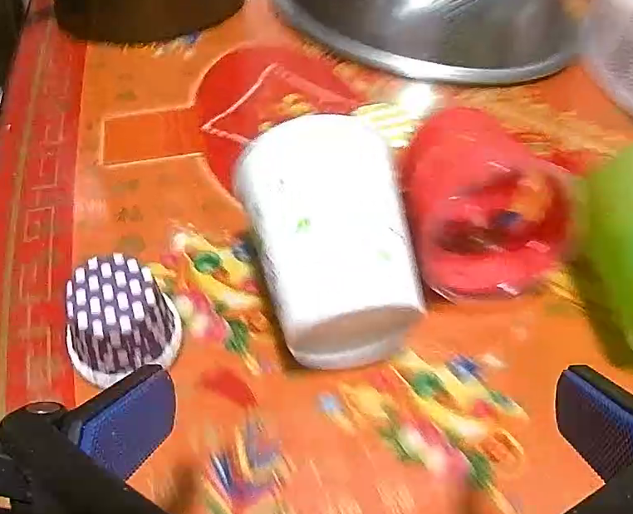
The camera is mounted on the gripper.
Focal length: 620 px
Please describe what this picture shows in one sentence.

An open two-fingered gripper is positioned above an orange and red patterned surface on which lie a white cup, a red cup, a purple and white patterned baking cup, a partly visible green object and some metallic ware.

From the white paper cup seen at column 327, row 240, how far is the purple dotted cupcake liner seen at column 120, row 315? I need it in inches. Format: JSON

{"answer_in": 3.3}

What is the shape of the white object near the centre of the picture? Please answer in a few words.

Roughly cylindrical, slightly tapered

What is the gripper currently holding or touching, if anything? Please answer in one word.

Nothing

